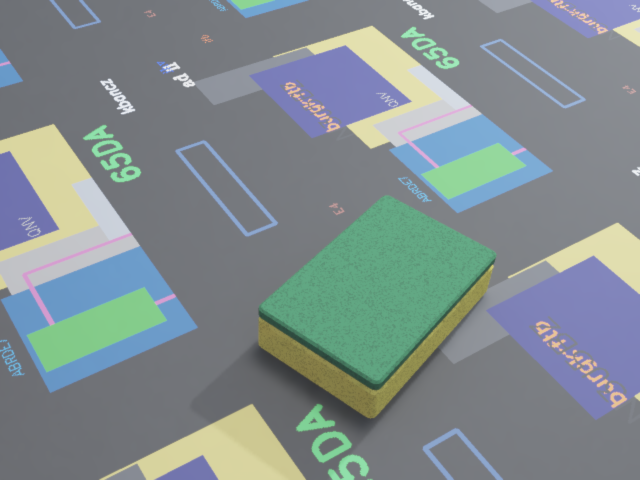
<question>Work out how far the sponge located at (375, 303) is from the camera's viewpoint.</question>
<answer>About 0.366 m</answer>
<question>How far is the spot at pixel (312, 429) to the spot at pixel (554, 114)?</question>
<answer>About 0.258 m</answer>
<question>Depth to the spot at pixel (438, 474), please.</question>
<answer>About 0.340 m</answer>
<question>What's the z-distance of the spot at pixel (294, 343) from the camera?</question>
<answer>About 0.359 m</answer>
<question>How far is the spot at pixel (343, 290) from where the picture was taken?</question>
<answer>About 0.371 m</answer>
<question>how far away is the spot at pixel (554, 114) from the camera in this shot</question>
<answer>About 0.512 m</answer>
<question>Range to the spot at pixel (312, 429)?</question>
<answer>About 0.351 m</answer>
